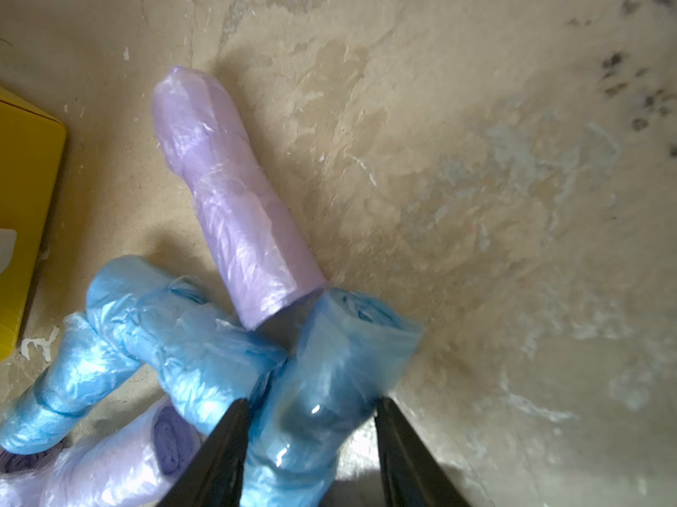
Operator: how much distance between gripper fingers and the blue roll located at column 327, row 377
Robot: approx 1.5 cm
